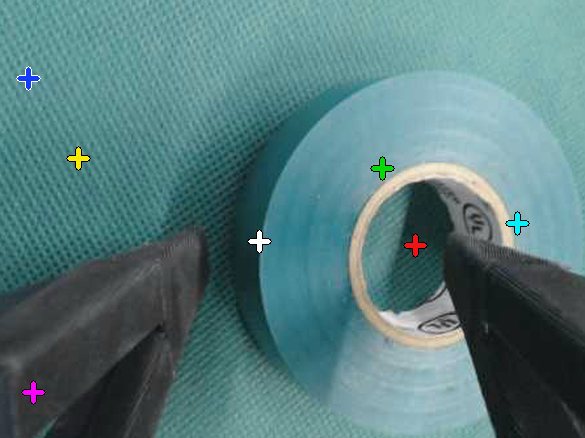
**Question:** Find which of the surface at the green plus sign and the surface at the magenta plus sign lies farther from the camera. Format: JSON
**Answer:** {"result": "surface at the green plus sign"}

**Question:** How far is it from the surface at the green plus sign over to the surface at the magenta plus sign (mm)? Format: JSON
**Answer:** {"result_mm": 75}

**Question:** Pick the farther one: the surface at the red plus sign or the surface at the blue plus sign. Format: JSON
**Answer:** {"result": "surface at the red plus sign"}

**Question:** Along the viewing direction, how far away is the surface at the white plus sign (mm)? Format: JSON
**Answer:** {"result_mm": 143}

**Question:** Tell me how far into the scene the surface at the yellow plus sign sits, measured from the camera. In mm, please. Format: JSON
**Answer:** {"result_mm": 148}

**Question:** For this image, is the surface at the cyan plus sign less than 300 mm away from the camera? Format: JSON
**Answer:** {"result": true}

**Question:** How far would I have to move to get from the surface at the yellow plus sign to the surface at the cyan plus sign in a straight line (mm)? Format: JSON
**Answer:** {"result_mm": 82}

